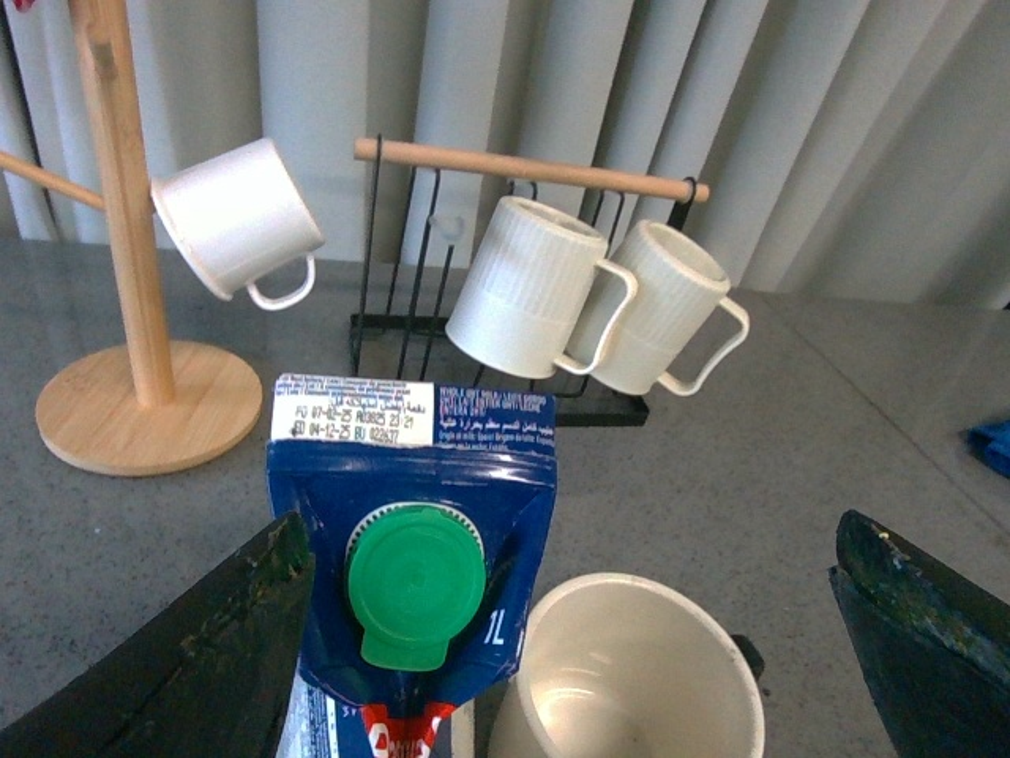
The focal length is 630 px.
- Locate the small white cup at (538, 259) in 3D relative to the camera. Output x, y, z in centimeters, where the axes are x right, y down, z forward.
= 2.0, -7.7, 37.5
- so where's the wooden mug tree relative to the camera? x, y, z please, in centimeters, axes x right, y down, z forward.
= -22.1, 1.1, 38.9
